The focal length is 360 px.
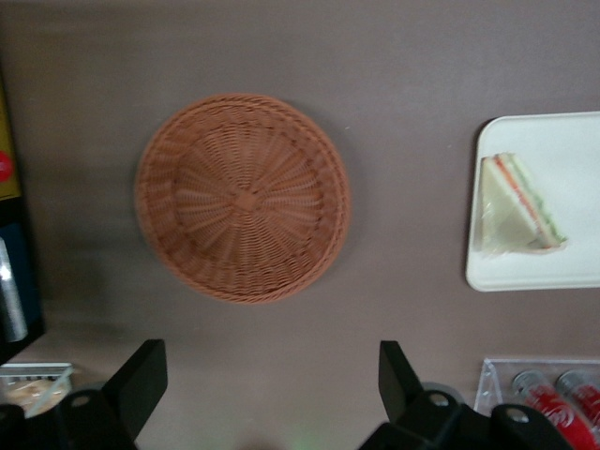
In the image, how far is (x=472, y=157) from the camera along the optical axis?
52.0 centimetres

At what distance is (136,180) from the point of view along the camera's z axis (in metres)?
0.491

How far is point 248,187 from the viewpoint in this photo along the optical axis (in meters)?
0.527

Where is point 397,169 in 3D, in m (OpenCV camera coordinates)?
(0.138, -0.088, 0.528)

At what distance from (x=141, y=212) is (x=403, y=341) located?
1.522ft

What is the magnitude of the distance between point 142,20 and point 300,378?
23.71 inches

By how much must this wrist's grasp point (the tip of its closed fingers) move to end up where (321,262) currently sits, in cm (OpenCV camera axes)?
(3.8, -0.6, 35.1)

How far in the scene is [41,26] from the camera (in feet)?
1.583

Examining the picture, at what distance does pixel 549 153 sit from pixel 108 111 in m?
0.629

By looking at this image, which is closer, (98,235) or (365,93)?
(365,93)

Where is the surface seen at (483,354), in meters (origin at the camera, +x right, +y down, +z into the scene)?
(0.309, 0.214, 0.619)

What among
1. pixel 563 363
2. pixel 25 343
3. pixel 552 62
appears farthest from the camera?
pixel 563 363

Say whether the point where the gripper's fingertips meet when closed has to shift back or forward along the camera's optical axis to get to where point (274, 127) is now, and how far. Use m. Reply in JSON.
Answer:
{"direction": "forward", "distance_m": 0.333}

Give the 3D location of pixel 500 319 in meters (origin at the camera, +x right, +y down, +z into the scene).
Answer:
(0.326, 0.148, 0.597)

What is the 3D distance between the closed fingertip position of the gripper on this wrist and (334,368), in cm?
51.3

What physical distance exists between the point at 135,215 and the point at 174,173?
0.098 metres

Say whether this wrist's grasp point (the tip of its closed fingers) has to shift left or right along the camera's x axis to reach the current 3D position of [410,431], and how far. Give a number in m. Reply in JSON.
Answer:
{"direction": "right", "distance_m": 0.038}

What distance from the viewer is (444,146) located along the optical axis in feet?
1.695

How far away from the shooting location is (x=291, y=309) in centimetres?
60.1

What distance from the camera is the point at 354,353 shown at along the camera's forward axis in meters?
0.625

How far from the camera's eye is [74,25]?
481 mm

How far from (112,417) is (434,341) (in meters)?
0.603

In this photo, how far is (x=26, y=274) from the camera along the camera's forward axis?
53.5 centimetres

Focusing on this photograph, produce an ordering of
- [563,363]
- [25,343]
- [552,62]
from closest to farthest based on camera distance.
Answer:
1. [552,62]
2. [25,343]
3. [563,363]

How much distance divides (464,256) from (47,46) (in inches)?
26.32

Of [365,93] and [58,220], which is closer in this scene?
[365,93]

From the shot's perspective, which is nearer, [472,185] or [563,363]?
[472,185]
